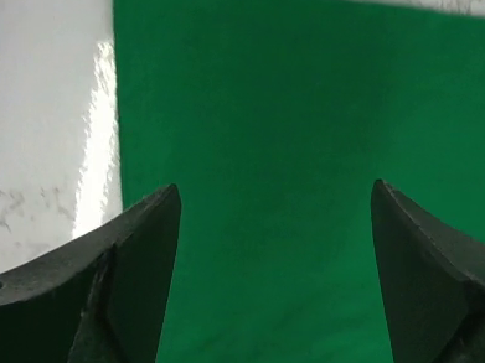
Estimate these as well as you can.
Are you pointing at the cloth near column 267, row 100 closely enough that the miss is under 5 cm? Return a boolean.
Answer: False
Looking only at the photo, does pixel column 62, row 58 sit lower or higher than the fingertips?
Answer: Higher.
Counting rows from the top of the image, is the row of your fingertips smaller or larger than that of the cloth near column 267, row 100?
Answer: Larger.
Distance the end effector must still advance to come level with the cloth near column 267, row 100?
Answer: 12.8 cm.
